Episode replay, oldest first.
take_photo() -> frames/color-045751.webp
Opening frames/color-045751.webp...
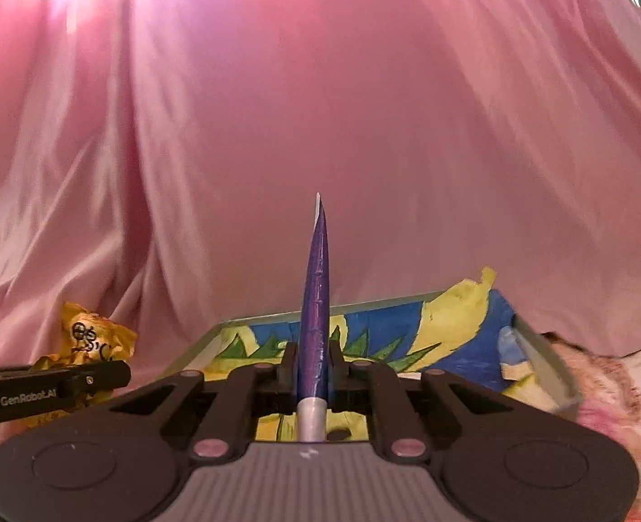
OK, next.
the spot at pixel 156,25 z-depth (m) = 0.297
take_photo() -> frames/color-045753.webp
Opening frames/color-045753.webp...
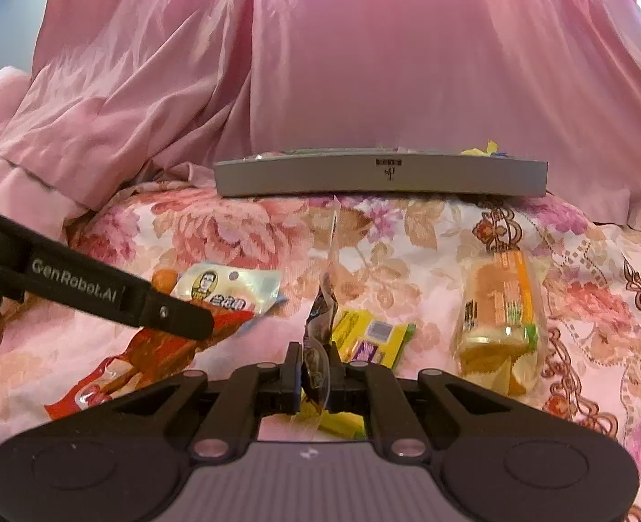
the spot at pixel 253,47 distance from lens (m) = 0.468
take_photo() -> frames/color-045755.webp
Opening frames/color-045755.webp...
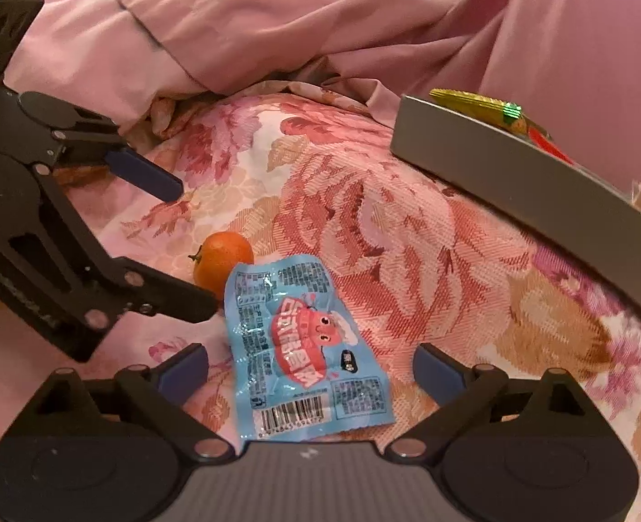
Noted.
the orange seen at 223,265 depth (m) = 0.158
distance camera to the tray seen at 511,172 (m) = 0.137
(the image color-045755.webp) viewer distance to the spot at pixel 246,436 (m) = 0.113
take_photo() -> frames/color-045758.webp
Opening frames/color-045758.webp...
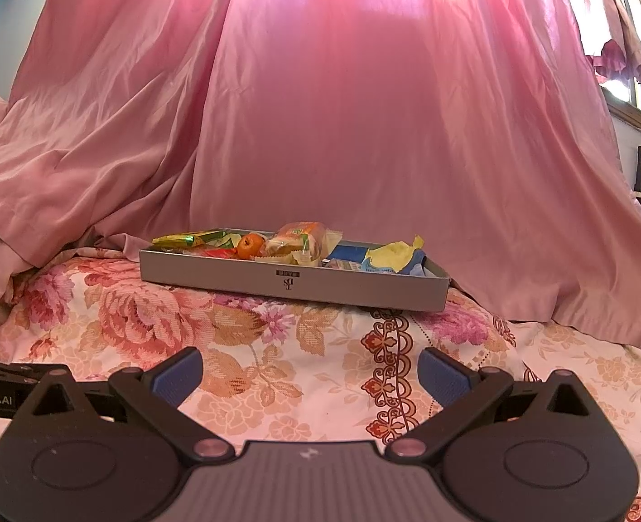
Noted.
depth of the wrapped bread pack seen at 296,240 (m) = 0.341
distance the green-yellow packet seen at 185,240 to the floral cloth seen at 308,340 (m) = 0.178
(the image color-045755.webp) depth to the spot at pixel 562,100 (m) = 0.265
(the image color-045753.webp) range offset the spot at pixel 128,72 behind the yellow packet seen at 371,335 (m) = 0.291
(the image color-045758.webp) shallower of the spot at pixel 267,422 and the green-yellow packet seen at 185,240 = spot at pixel 267,422
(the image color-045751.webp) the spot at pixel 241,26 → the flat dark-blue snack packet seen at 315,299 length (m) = 0.361
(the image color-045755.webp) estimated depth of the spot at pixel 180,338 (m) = 0.148
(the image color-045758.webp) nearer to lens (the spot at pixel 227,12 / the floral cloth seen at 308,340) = floral cloth seen at 308,340
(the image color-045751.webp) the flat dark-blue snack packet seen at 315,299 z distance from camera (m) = 0.132
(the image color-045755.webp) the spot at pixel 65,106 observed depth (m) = 0.137
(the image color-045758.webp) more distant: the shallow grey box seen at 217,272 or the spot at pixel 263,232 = spot at pixel 263,232
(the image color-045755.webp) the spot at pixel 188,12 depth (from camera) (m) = 0.211
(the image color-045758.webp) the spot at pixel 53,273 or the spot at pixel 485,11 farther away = spot at pixel 485,11
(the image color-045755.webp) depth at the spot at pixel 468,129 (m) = 0.147
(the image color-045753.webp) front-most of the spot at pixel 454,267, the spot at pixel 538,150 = spot at pixel 454,267
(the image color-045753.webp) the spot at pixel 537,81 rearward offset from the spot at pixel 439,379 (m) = 0.367
